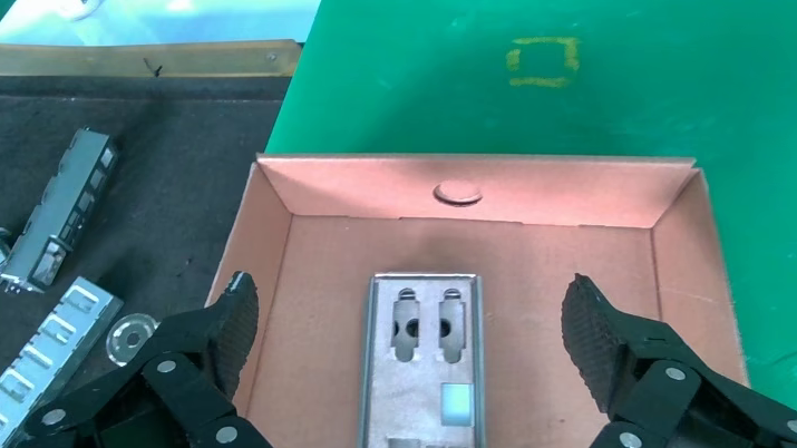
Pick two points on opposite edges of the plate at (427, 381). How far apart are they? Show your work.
Real span ≈ 4.8 cm
Opposite edges: (361, 381), (483, 381)
Span in the image = 483 − 361 = 122 px
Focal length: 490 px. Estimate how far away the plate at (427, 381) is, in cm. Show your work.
Distance from the camera = focal length × real span / span in the image = 490 × 4.8 / 122 = 19.3 cm
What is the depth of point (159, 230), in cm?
36.3
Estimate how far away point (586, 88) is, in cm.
26.6
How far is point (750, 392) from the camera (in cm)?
10.3
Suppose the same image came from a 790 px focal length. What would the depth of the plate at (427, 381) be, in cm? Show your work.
Distance from the camera = focal length × real span / span in the image = 790 × 4.8 / 122 = 31.1 cm
